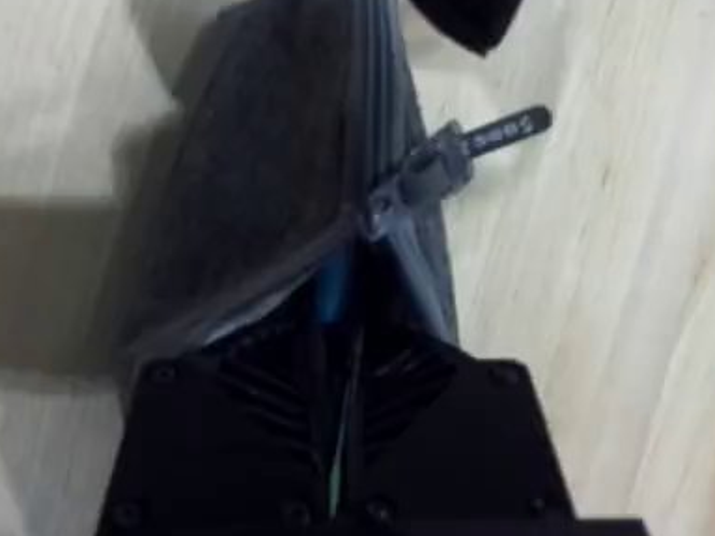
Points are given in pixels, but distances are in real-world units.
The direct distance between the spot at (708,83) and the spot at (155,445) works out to thirty-five centimetres.
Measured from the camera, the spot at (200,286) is twenty-two centimetres away.
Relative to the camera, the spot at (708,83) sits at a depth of thirty-seven centimetres.
